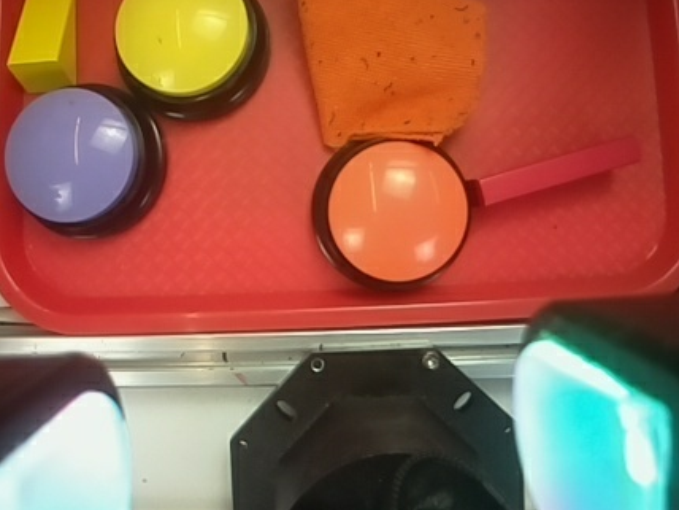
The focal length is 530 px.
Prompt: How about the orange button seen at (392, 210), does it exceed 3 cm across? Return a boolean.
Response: True

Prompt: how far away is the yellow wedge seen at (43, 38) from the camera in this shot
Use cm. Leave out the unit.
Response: 28.2

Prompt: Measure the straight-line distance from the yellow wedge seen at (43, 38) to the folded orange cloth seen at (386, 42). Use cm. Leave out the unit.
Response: 18.8

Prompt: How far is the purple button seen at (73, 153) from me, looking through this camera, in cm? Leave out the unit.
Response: 26.3

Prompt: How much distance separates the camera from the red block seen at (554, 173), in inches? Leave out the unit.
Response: 10.8

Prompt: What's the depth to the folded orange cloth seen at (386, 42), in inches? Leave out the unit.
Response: 10.6

